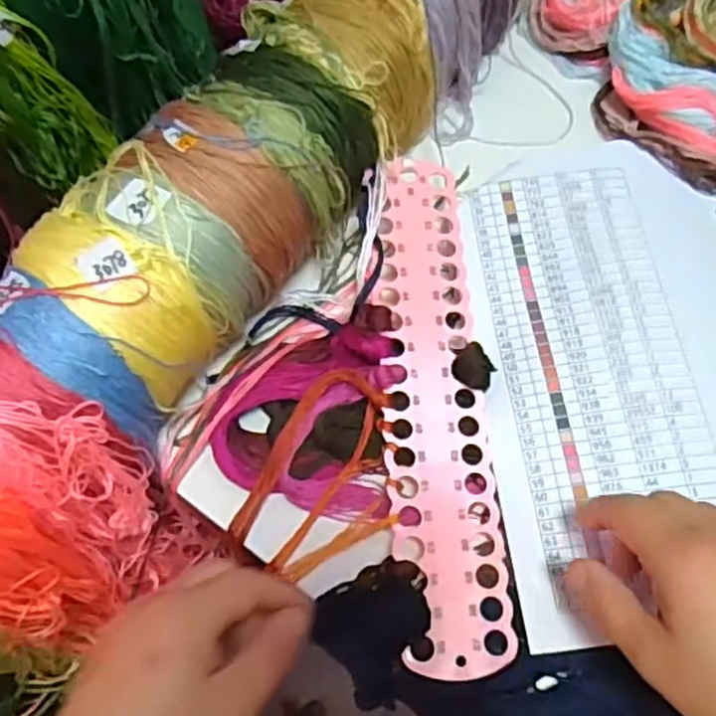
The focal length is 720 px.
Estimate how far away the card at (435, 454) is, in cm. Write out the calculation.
Edge pixels: (402, 160), (465, 682)
Physical size ≈ 28.8 cm
Size in pixels = √((465 - 402)² + (682 - 160)²) = 526 px
Distance from the camera = focal length · physical size / size in pixels = 720 · 28.8 / 526 = 39.4 cm
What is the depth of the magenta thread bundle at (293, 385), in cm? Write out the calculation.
Edge pixels: (348, 326), (303, 509)
Physical size ≈ 10.3 cm
Size in pixels = √((348 - 303)² + (509 - 326)²) = 188 px
Distance from the camera = focal length · physical size / size in pixels = 720 · 10.3 / 188 = 39.4 cm
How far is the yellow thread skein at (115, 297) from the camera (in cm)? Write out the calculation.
Edge pixels: (43, 215), (202, 371)
Physical size ≈ 11.4 cm
Size in pixels = √((202 - 43)² + (371 - 215)²) = 223 px
Distance from the camera = focal length · physical size / size in pixels = 720 · 11.4 / 223 = 36.8 cm
